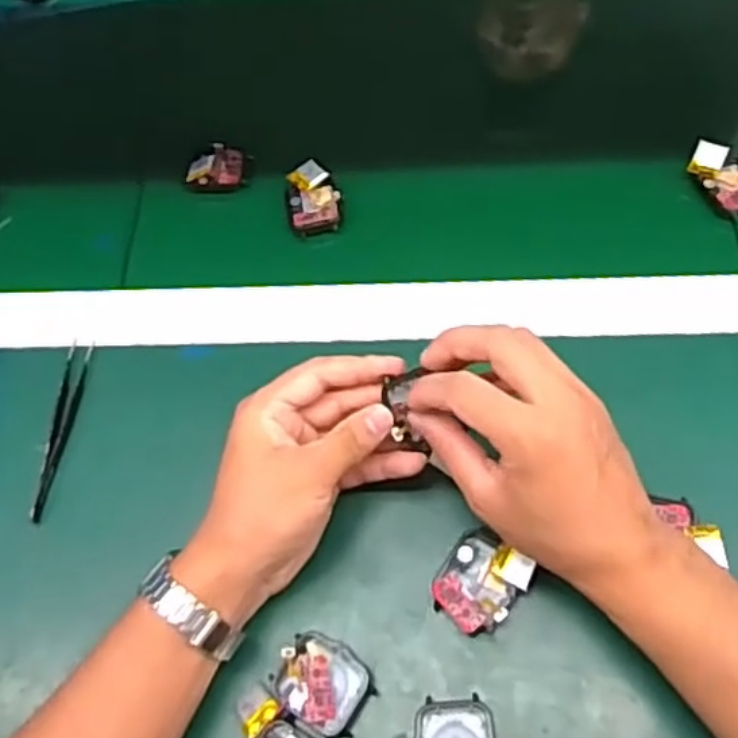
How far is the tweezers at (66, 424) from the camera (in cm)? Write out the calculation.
Edges: (82, 346), (38, 524)
Real span across the view ≈ 11.2 cm
Apparent span = √((82 - 38)² + (524 - 346)²) = 183 px
Focal length ≈ 830 px
Distance from the camera = focal length · real span / apparent span = 830 · 11.2 / 183 = 50.8 cm
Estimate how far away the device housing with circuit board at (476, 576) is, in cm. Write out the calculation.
Edges: (507, 545), (454, 625)
Real span across the view ≈ 5.0 cm
Apparent span = √((507 - 454)² + (625 - 545)²) = 96 px
Distance from the camera = focal length · real span / apparent span = 830 · 5.0 / 96 = 43.2 cm
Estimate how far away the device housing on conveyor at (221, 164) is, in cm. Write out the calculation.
Edges: (186, 169), (250, 169)
Real span across the view ≈ 4.6 cm
Apparent span = 250 - 186 = 64 px
Distance from the camera = focal length · real span / apparent span = 830 · 4.6 / 64 = 59.7 cm
